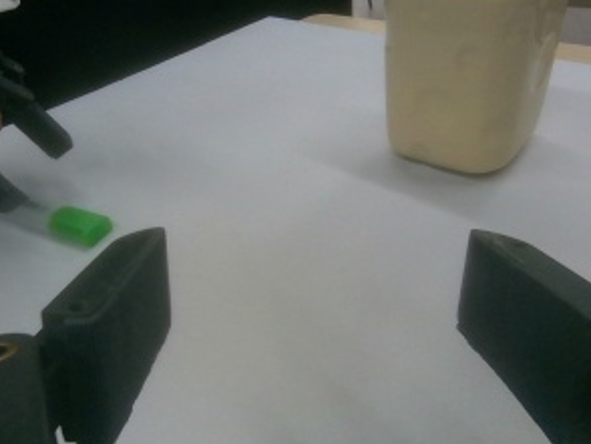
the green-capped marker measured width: 2.2cm
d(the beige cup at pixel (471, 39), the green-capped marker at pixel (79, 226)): 26.4cm
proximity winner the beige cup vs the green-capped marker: The beige cup
